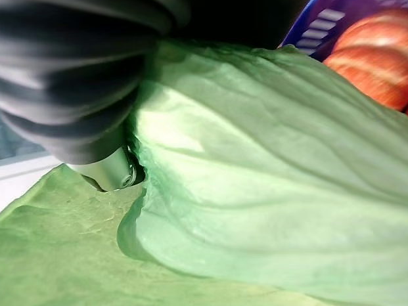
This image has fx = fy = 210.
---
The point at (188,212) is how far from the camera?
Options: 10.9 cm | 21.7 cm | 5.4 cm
10.9 cm
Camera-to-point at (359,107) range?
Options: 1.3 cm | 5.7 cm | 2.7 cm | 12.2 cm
12.2 cm
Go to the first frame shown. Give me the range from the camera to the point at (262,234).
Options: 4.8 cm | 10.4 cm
10.4 cm
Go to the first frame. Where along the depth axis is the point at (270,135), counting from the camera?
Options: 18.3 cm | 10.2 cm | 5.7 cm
10.2 cm
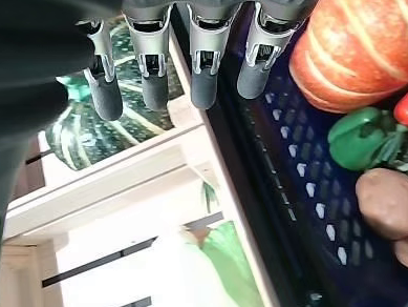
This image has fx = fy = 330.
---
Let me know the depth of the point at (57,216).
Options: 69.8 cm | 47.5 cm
47.5 cm
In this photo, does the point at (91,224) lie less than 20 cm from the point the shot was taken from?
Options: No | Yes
No
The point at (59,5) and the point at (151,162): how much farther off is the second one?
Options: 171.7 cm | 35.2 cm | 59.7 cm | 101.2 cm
35.2 cm
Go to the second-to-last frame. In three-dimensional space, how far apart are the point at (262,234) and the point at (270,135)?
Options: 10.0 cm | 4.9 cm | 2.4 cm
4.9 cm
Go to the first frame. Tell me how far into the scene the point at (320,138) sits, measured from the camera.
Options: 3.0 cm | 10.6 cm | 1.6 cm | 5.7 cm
10.6 cm
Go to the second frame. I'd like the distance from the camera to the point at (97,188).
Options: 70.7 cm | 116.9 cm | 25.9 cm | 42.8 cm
42.8 cm
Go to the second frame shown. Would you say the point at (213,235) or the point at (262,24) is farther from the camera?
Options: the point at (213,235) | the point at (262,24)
the point at (213,235)
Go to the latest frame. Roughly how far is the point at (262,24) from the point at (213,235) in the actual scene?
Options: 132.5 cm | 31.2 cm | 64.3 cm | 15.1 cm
31.2 cm
